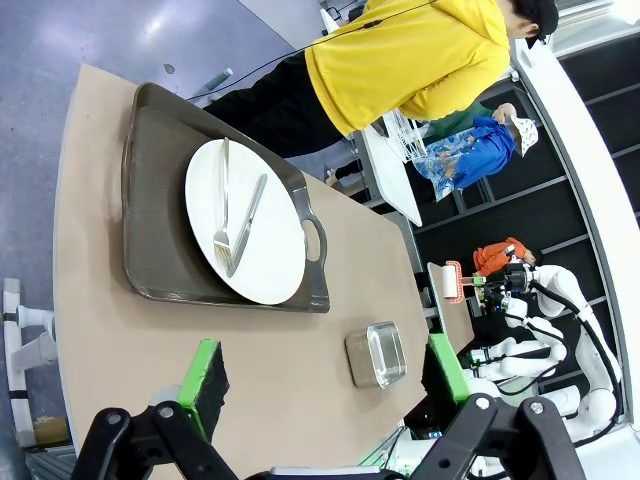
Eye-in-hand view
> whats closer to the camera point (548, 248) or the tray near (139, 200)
The tray near (139, 200), I think.
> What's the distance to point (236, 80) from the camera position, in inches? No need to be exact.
Point (236, 80) sits about 93 in away.
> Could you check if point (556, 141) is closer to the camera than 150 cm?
No.
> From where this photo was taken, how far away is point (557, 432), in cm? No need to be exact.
Maybe 9 cm.
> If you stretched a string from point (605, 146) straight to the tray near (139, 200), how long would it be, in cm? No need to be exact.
Roughly 466 cm in a straight line.
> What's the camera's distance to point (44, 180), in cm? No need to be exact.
Close to 102 cm.
